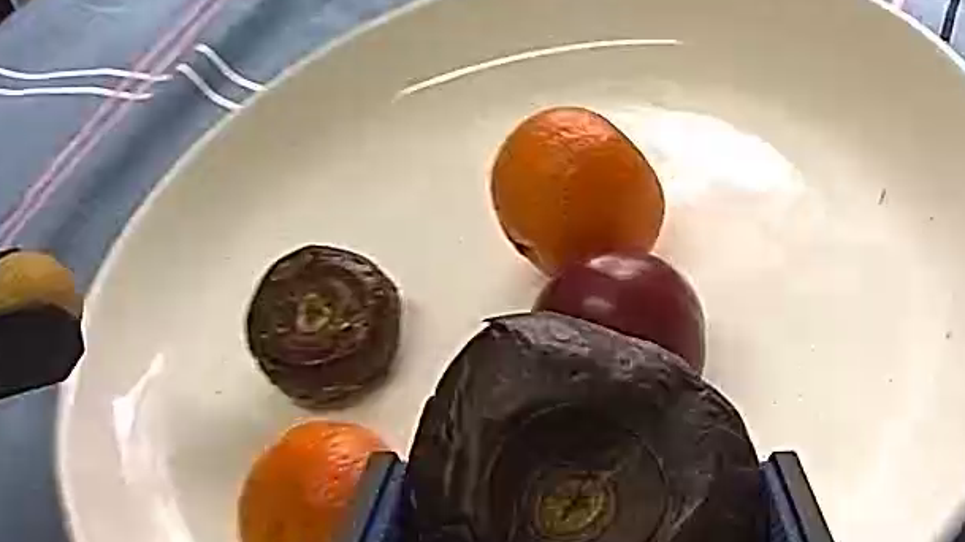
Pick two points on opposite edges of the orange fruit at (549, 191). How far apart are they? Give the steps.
Actual span: about 4.0 cm
Edge pixels: (493, 206), (651, 167)
Span in pixels = sqrt((651 - 493)^2 + (206 - 167)^2) = 163 px
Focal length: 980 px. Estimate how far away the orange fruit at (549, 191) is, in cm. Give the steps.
Depth = focal length * actual span / span in pixels = 980 * 4.0 / 163 = 24.0 cm
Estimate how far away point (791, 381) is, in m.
0.219
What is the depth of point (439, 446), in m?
0.113
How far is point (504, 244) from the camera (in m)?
0.276
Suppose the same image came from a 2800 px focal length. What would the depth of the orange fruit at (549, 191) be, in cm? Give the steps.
Depth = focal length * actual span / span in pixels = 2800 * 4.0 / 163 = 68.7 cm
